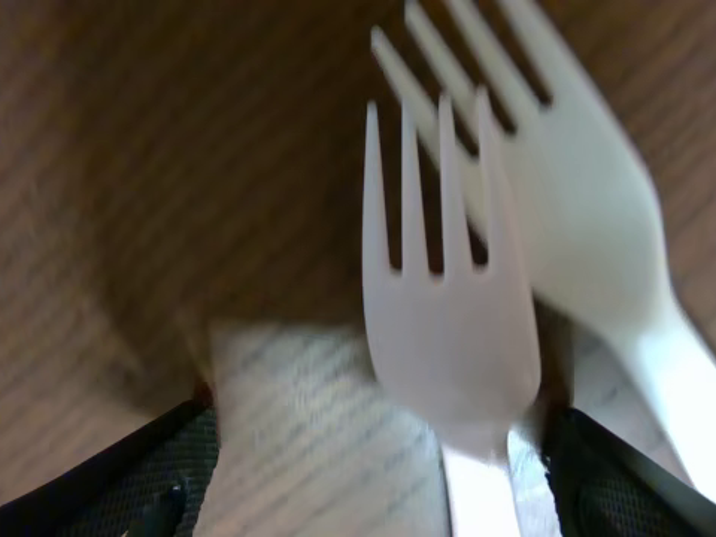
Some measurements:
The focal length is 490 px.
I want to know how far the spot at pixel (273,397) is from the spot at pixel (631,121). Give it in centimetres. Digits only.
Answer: 7.8
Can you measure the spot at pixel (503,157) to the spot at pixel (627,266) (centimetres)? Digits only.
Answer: 2.9
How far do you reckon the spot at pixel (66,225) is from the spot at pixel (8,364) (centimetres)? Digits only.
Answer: 3.3
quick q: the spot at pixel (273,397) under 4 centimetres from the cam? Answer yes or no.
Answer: No
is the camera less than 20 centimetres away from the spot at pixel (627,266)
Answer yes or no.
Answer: Yes
